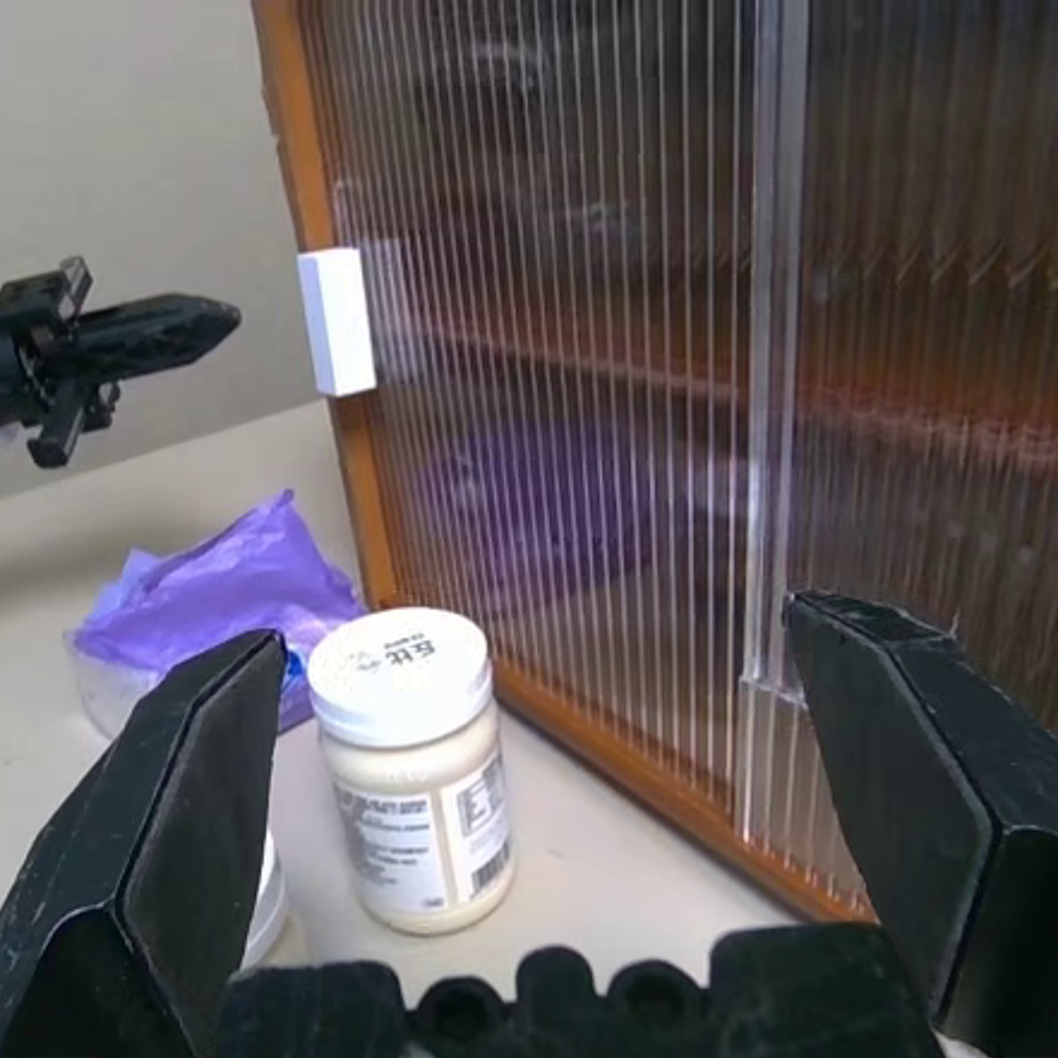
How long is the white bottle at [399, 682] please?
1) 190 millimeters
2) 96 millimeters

2

